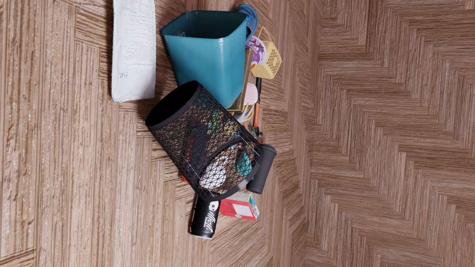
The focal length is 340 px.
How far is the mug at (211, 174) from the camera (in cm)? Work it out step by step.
Edge pixels: (227, 155), (208, 189)
True span across the view: about 12.2 cm
Apparent span = sqrt((227 - 208)^2 + (189 - 155)^2) = 39 px
Distance = focal length * true span / apparent span = 340 * 12.2 / 39 = 106.4 cm
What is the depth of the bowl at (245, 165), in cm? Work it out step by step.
Edge pixels: (243, 151), (245, 176)
True span across the view: about 10.4 cm
Apparent span = sqrt((245 - 243)^2 + (176 - 151)^2) = 25 px
Distance = focal length * true span / apparent span = 340 * 10.4 / 25 = 141.4 cm
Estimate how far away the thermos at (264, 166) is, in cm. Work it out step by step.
Edge pixels: (270, 145), (253, 192)
True span across the view: about 23.2 cm
Apparent span = sqrt((270 - 253)^2 + (192 - 145)^2) = 50 px
Distance = focal length * true span / apparent span = 340 * 23.2 / 50 = 157.8 cm
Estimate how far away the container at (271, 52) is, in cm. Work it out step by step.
Edge pixels: (266, 28), (255, 76)
True span across the view: about 20.8 cm
Apparent span = sqrt((266 - 255)^2 + (76 - 28)^2) = 49 px
Distance = focal length * true span / apparent span = 340 * 20.8 / 49 = 144.3 cm
